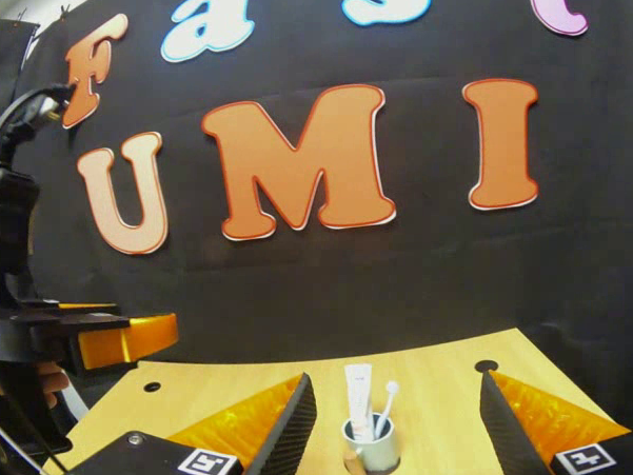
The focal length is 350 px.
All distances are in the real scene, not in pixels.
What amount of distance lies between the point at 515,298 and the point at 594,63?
68.1cm

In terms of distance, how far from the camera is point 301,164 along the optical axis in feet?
2.151

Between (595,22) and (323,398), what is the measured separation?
1176 millimetres

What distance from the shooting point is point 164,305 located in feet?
2.637

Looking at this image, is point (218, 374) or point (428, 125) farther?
point (218, 374)

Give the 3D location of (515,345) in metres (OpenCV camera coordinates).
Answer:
(0.420, 0.276, 0.610)

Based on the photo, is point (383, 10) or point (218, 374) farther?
point (218, 374)

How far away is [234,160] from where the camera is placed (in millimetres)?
675

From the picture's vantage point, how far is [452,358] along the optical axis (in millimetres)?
636

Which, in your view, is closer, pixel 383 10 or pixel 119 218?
pixel 383 10

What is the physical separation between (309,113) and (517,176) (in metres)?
0.451

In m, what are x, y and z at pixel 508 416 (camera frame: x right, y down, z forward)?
(0.067, 0.078, 0.095)

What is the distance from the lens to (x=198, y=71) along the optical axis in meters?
0.643

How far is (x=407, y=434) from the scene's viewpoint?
44.1 centimetres

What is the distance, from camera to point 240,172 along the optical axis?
2.226 feet

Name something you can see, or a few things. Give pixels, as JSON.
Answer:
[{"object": "white toothpaste", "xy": [357, 394]}]

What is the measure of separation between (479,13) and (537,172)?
1.405ft

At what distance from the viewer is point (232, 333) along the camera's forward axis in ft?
2.585
